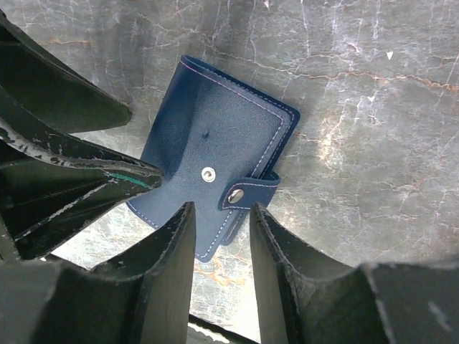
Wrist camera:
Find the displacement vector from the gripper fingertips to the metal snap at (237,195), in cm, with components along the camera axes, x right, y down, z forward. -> 0.8, -0.5, 2.0
